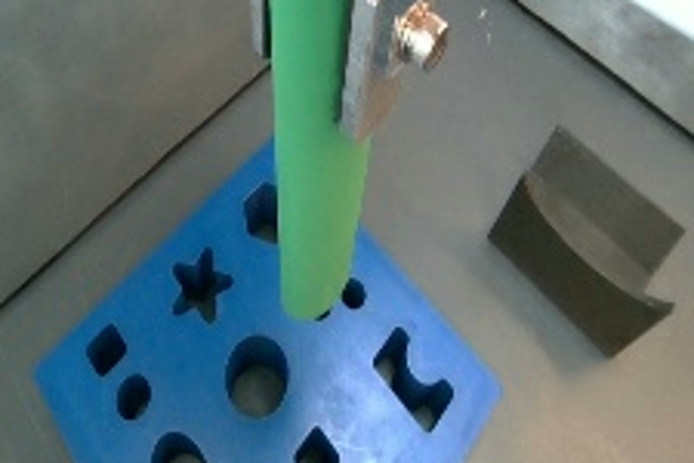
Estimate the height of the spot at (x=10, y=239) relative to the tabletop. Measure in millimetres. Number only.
29
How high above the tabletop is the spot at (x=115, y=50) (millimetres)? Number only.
73
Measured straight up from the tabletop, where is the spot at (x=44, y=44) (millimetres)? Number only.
96
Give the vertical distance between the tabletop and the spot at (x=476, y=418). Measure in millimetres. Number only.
49
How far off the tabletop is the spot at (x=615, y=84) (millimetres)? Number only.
0
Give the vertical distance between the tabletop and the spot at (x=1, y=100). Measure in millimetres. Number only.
86
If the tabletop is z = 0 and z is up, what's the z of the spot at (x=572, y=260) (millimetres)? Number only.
48
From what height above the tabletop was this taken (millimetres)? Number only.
378
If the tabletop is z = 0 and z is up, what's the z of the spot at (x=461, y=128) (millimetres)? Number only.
0
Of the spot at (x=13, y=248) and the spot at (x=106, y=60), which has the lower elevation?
spot at (x=13, y=248)
